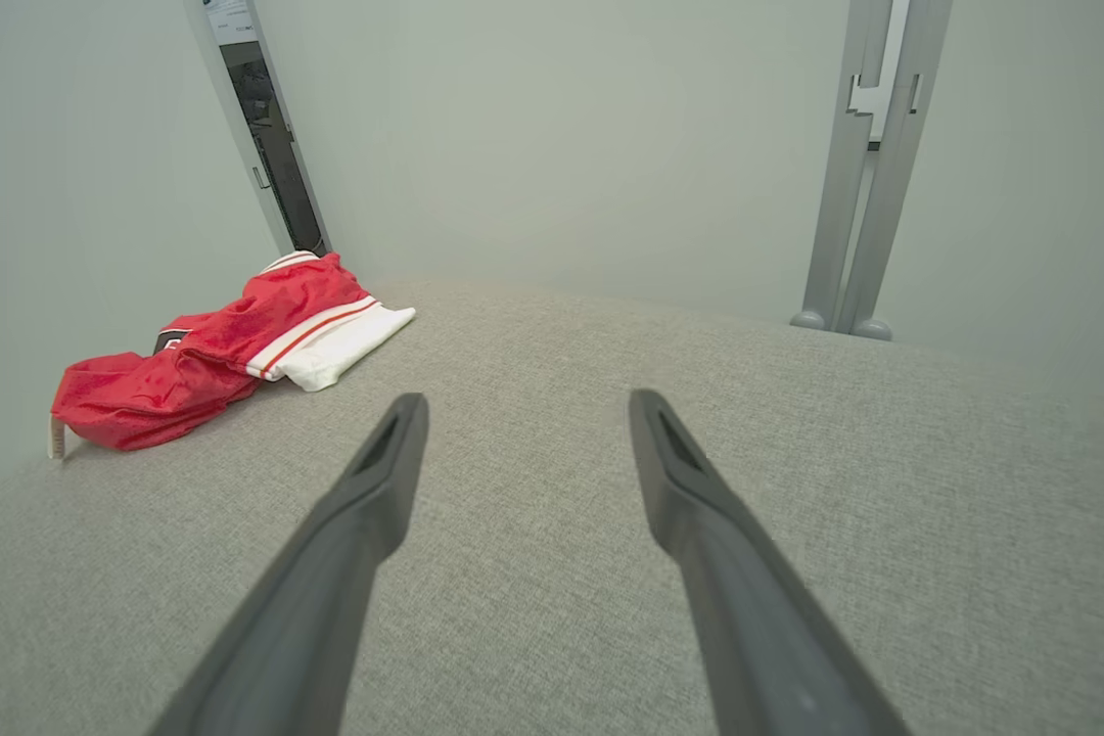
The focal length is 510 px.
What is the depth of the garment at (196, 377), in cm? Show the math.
True size: about 24.6 cm
Edge pixels: (83, 436), (364, 291)
Size in the image = sqrt((364 - 83)^2 + (436 - 291)^2) = 316 px
Depth = focal length * true size / size in the image = 510 * 24.6 / 316 = 39.7 cm
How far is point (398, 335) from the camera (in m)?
0.430
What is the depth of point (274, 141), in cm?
107.6
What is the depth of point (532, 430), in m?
0.291
